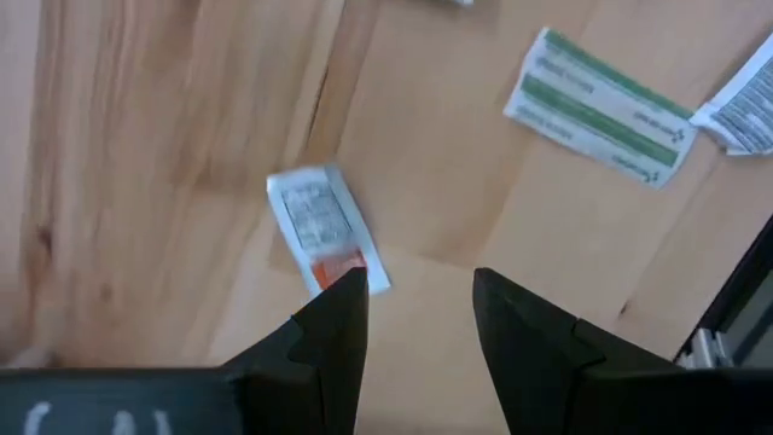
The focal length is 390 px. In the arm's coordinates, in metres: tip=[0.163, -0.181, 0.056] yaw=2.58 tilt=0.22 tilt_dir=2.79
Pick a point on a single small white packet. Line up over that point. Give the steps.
Single small white packet: pixel (323, 227)
Where the gripper would land: (384, 226)
Offset right in the picture ≈ -0.025 m
Offset up in the picture ≈ 0.001 m
Picture right, in the arm's axes = (cos(yaw), sin(yaw)) = (cos(2.58), sin(2.58)) = (-0.846, 0.533)
Picture up, in the arm's axes = (-sin(yaw), cos(yaw)) = (-0.533, -0.846)
Move = offset right × picture right + offset up × picture up = -0.025 × (-0.846, 0.533) + 0.001 × (-0.533, -0.846) = (0.021, -0.014) m
Target = tip + move = (0.163, -0.181) + (0.021, -0.014) = (0.184, -0.195) m
Distance to move = √(0.021² + (-0.014)²) = 0.025 m
Lined up to begin with (within 0.02 m)? 0.025 ≥ 0.02, so no
